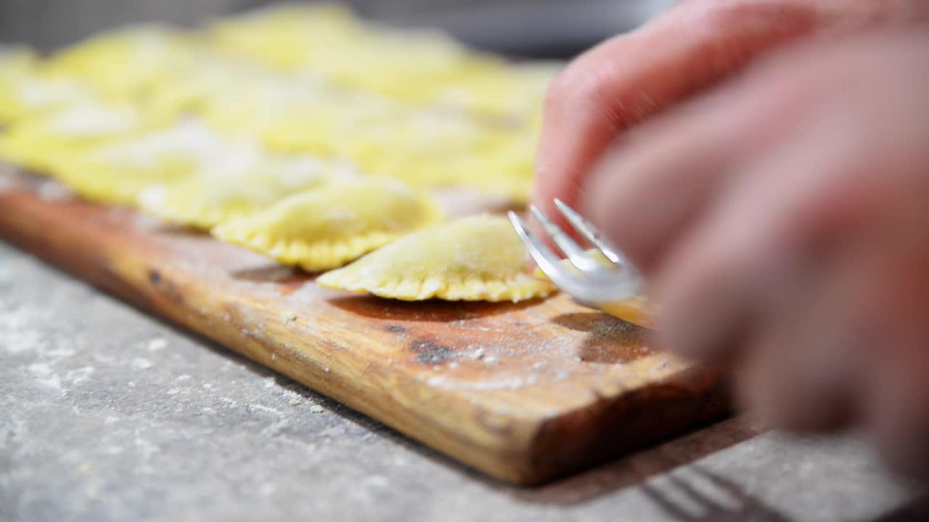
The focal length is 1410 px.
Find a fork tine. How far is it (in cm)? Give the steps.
Position in the image: (539, 251)
Edges: (508, 212), (563, 283)
Apparent span = √((563 − 508)² + (283 − 212)²) = 90 px
True span ≈ 2.9 cm
Distance = focal length × true span ÷ apparent span = 1410 × 2.9 ÷ 90 = 45.4 cm
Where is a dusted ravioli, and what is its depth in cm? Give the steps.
Position in the image: (447, 264)
Edges: (317, 280), (525, 261)
Apparent span = √((525 − 317)² + (280 − 261)²) = 209 px
True span ≈ 7.5 cm
Distance = focal length × true span ÷ apparent span = 1410 × 7.5 ÷ 209 = 50.6 cm
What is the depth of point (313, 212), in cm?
55.9
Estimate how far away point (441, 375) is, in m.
0.43
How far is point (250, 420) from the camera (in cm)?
44.7
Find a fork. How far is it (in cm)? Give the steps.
Position in the image: (586, 267)
Edges: (510, 213), (651, 319)
Apparent span = √((651 − 510)² + (319 − 213)²) = 176 px
True span ≈ 5.4 cm
Distance = focal length × true span ÷ apparent span = 1410 × 5.4 ÷ 176 = 43.3 cm
